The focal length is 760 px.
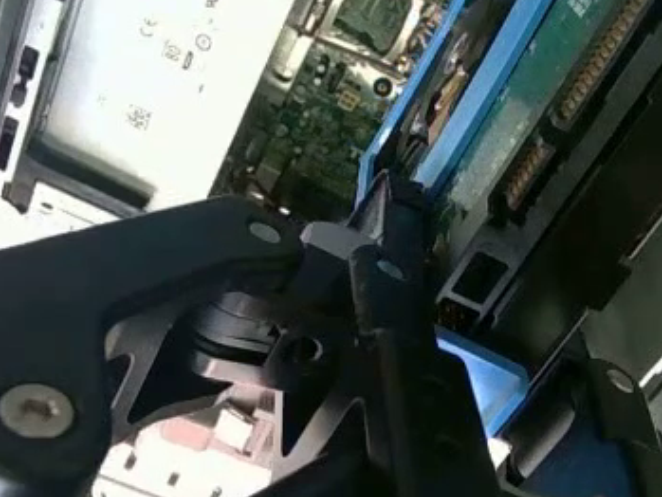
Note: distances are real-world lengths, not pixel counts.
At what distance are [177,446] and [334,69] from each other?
0.37m

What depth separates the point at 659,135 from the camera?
109mm

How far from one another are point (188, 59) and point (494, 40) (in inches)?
7.95

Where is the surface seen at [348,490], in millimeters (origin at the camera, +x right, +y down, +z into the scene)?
(2, 26, 78)

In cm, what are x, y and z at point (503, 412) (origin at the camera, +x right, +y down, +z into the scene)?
(3.0, 2.9, 12.8)

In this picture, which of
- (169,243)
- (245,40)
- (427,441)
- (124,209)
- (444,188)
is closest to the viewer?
(427,441)

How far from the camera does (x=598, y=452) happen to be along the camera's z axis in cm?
10.3

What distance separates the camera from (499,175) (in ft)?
0.39

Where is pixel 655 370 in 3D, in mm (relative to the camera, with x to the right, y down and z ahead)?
(162, 61, 360)

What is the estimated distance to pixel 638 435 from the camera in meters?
0.11

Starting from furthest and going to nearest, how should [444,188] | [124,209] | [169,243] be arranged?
1. [124,209]
2. [444,188]
3. [169,243]

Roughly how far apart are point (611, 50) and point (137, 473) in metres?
0.65

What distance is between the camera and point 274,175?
0.47 m

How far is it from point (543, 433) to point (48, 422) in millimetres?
82

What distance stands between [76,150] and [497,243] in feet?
0.91

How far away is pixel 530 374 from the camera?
127 mm

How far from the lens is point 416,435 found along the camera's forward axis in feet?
0.26

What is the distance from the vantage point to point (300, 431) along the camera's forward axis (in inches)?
4.21

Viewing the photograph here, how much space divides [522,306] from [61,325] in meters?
0.07

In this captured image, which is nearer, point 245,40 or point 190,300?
point 190,300

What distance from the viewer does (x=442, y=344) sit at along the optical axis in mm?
120

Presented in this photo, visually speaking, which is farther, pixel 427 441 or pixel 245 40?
pixel 245 40

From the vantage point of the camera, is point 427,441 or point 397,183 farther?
point 397,183
